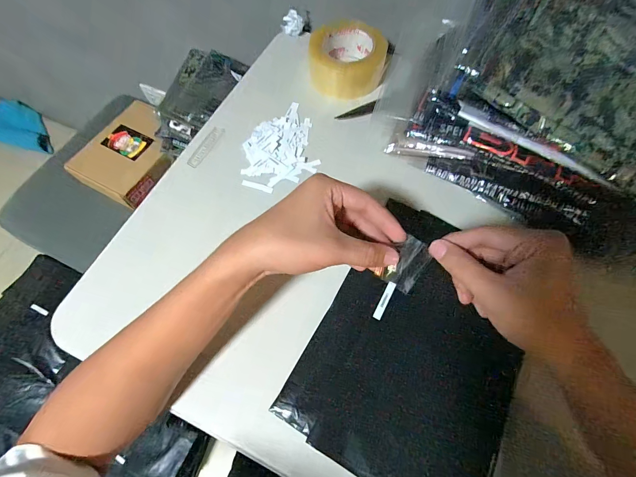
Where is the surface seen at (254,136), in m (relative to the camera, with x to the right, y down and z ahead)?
(-0.091, -0.146, 0.447)

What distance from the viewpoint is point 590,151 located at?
29.0 centimetres

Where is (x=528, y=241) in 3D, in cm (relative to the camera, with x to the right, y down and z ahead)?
(15.6, 0.3, 23.0)

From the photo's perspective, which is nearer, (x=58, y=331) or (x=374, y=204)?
(x=374, y=204)

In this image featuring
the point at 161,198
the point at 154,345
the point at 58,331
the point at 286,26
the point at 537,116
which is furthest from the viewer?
the point at 286,26

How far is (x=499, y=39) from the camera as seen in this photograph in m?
0.313

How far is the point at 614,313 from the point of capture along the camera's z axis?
0.348 metres

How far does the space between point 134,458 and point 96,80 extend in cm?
174.9

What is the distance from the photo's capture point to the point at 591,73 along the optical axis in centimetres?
30.7

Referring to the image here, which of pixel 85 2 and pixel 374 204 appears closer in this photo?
pixel 374 204

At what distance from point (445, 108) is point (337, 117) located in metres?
0.166

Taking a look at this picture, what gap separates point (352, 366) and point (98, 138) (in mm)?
915

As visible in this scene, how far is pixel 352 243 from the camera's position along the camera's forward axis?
0.251m

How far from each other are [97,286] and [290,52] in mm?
444

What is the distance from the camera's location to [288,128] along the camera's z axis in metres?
0.454

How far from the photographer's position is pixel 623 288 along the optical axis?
0.343m

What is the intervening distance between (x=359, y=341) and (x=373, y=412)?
2.56 inches

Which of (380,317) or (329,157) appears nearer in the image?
(380,317)

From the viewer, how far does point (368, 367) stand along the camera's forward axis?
1.028ft

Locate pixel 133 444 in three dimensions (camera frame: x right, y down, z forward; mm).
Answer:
(-464, 521, 783)

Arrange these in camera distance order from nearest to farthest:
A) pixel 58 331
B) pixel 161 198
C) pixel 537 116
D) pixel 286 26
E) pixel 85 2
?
pixel 537 116 → pixel 58 331 → pixel 161 198 → pixel 286 26 → pixel 85 2

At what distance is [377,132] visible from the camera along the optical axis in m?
0.458

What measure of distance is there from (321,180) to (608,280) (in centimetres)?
34.7
